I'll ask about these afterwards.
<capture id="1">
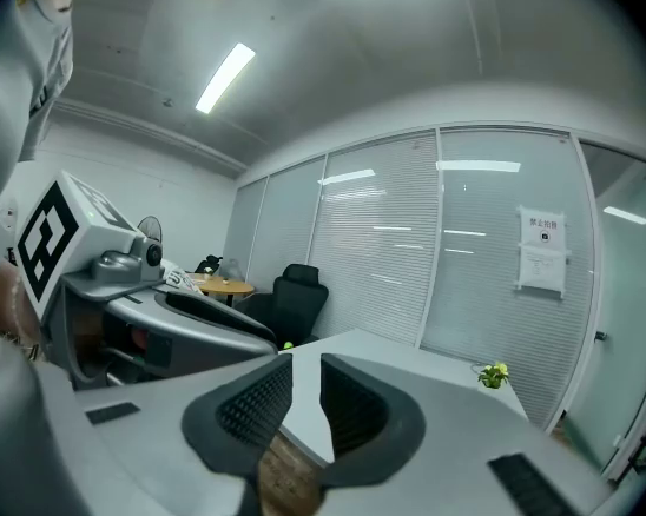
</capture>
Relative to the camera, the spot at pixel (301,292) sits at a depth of 142 centimeters.
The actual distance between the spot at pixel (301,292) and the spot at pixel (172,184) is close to 263 centimeters.
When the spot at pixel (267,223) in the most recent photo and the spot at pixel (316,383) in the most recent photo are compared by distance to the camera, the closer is the spot at pixel (316,383) in the most recent photo.
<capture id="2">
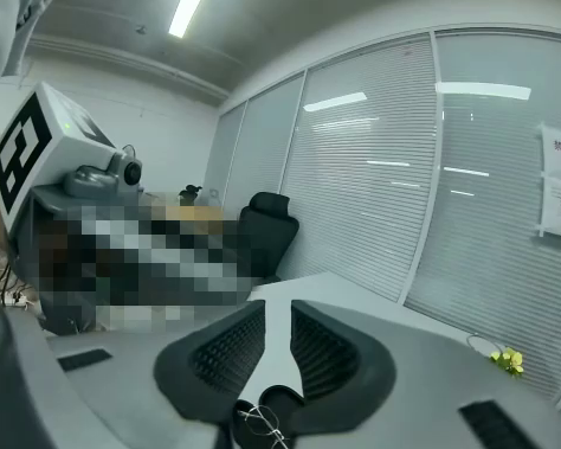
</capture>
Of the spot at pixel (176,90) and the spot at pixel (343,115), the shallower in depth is the spot at pixel (343,115).
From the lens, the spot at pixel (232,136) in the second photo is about 212 centimeters away.
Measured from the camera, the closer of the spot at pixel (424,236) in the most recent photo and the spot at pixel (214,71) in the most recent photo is the spot at pixel (424,236) in the most recent photo.
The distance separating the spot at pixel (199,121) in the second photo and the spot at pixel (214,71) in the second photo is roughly 92 centimeters.
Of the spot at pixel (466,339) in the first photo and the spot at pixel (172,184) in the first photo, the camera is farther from the spot at pixel (172,184) in the first photo.
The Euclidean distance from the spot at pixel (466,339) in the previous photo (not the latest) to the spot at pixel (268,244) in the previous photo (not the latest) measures 201 centimeters.
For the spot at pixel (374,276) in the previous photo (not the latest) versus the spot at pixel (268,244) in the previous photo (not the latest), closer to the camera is the spot at pixel (374,276) in the previous photo (not the latest).
